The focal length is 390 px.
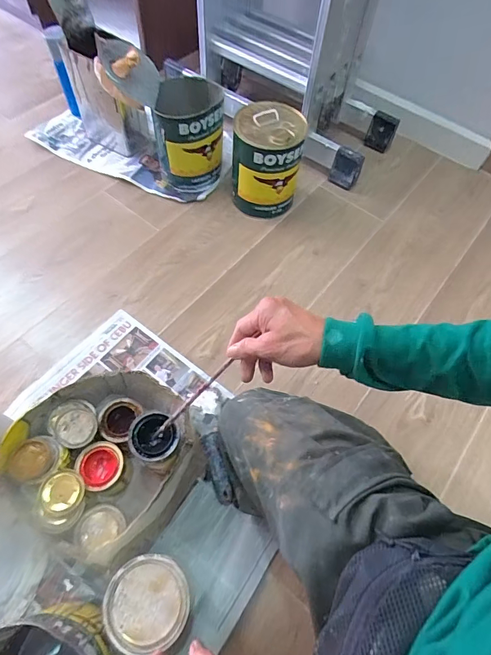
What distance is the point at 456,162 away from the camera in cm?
114.1

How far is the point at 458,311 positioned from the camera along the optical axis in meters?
0.902

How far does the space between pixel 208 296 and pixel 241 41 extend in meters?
0.680

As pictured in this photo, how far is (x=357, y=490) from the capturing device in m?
0.446

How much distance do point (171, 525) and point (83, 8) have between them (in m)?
1.084

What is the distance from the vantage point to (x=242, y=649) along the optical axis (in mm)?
561

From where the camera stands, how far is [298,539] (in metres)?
0.455

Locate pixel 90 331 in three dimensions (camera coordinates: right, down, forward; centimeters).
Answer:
(-32.7, 0.9, 82.7)

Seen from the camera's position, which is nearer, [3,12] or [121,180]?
[121,180]

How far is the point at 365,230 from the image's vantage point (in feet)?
3.291

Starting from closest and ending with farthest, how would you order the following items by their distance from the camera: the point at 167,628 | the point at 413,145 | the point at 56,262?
1. the point at 167,628
2. the point at 56,262
3. the point at 413,145

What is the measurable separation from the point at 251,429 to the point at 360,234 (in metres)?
0.630

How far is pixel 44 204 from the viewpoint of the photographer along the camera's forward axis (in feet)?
3.190

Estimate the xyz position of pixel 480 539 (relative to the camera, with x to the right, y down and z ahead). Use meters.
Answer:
(0.238, 0.214, 0.395)

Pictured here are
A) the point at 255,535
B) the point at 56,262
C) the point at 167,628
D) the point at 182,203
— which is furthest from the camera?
the point at 182,203

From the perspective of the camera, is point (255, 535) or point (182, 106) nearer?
point (255, 535)

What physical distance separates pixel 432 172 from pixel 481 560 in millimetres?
1056

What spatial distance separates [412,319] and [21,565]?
34.55 inches

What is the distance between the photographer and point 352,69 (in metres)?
1.054

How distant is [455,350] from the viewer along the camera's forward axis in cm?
36.6

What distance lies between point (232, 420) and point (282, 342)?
0.283 m

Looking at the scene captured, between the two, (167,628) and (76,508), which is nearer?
(167,628)

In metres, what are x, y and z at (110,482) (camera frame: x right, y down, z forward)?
(-0.210, 0.241, 0.609)
